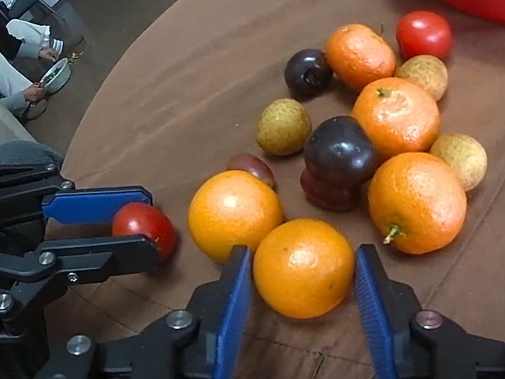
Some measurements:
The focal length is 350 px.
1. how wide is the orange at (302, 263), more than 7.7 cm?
No.
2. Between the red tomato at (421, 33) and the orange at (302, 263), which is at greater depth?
red tomato
